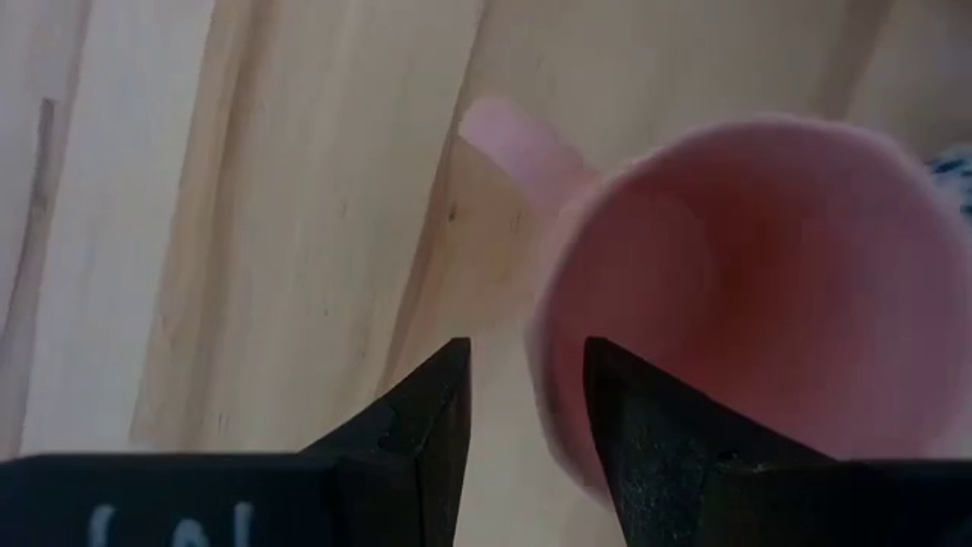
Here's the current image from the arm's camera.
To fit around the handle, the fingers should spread 2.3cm.
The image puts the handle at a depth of 18.4cm.
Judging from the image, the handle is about 5.0cm long.
